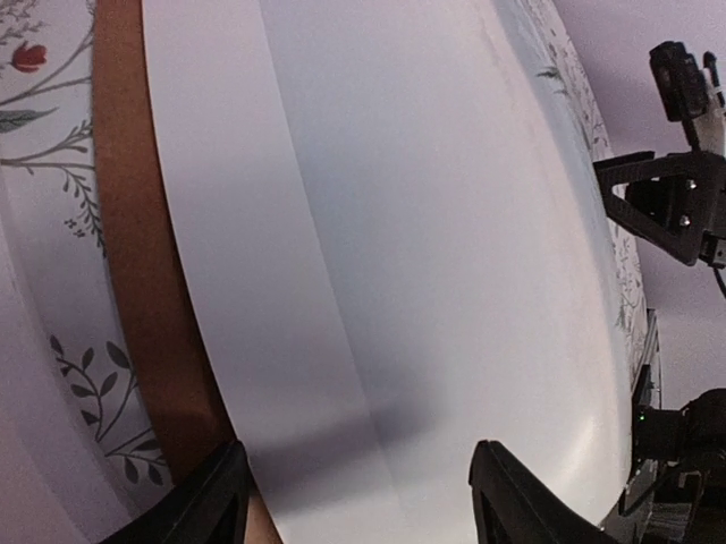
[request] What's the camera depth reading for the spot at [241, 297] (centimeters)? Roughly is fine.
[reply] 10 centimeters
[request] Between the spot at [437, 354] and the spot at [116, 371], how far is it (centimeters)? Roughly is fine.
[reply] 10 centimeters
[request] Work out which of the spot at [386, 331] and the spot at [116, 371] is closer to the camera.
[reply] The spot at [116, 371]
